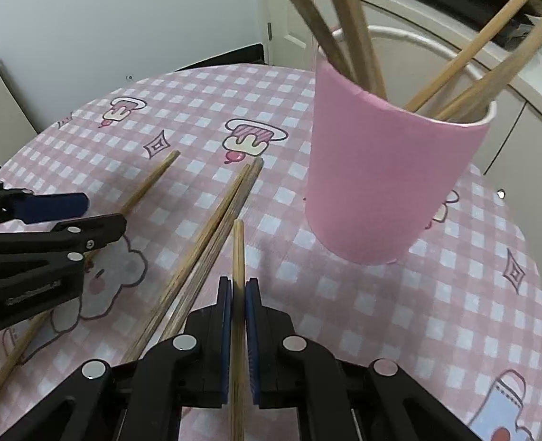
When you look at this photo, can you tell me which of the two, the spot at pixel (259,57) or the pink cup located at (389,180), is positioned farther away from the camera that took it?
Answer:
spot at pixel (259,57)
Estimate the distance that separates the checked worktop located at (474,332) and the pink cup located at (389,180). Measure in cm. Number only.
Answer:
12.2
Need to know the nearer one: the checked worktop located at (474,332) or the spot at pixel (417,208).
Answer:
spot at pixel (417,208)
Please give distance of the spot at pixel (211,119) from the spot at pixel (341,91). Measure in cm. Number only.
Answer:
17.4
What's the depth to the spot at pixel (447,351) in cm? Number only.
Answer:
13.7
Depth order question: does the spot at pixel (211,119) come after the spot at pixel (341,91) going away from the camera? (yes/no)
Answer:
Yes
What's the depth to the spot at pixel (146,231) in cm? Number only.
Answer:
18.4
